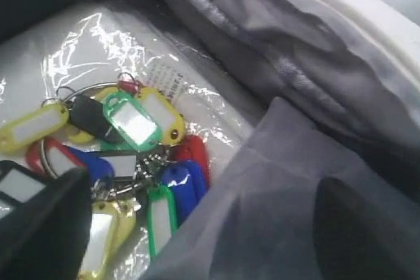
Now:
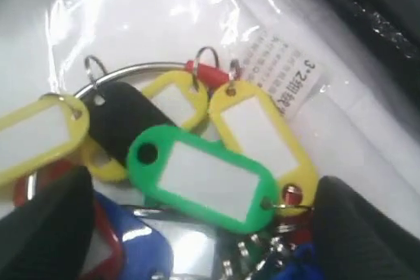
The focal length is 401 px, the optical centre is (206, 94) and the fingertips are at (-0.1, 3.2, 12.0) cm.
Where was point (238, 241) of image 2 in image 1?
[144, 158]
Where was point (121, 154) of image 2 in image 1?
[87, 128]
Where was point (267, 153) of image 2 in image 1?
[162, 120]
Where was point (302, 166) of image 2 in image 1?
[179, 125]
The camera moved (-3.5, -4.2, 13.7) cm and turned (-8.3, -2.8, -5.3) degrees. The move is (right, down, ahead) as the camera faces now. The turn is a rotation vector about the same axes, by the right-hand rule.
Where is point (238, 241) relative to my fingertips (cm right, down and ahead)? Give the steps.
In image 1: (144, 158)
Lens distortion: small
With the camera's turn undone = (144, 158) rotated by (8.3, 2.8, 5.3) degrees = (162, 94)
Shift in y = 94 - 241 = -147 px
Pixels from centre = 94 - 94 = 0 px
Depth = (focal length * move down - pixels from centre * move ahead) / shift = (401 * (-4.2) - 0 * 13.7) / (-147) = (-1684.2 - 0) / (-147) = -1684.2 / (-147) = 11.5 cm
Right of the camera = (x - centre x) * depth / focal length = (238 - 206) * 11.5 / 401 = 0.9 cm
Down from the camera = (y - centre y) * depth / focal length = (241 - 94) * 11.5 / 401 = 4.2 cm
From the fingertips = (right, down, depth) - fingertips = (0.9, 4.2, 11.5) - (-0.1, 3.2, 12.0) = (1.0, 1.0, -0.5) cm
If I closed now, would that point be between the fingertips? yes
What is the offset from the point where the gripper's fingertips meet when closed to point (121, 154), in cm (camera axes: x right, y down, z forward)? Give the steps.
In image 1: (87, 128)
Lens distortion: small
With the camera's turn undone = (87, 128) rotated by (8.3, 2.8, 5.3) degrees = (108, 60)
Shift in y = 60 - 154 = -94 px
Pixels from centre = 60 - 94 = -34 px
Depth = (focal length * move down - pixels from centre * move ahead) / shift = (401 * (-4.2) - (-34) * 13.7) / (-94) = (-1684.2 - (-465.8)) / (-94) = -1218.4 / (-94) = 13.0 cm
Right of the camera = (x - centre x) * depth / focal length = (121 - 206) * 13.0 / 401 = -2.8 cm
Down from the camera = (y - centre y) * depth / focal length = (154 - 94) * 13.0 / 401 = 1.9 cm
From the fingertips = (right, down, depth) - fingertips = (-2.8, 1.9, 13.0) - (-0.1, 3.2, 12.0) = (-2.7, -1.3, 1.0) cm
If I closed now, would that point be between the fingertips? maybe
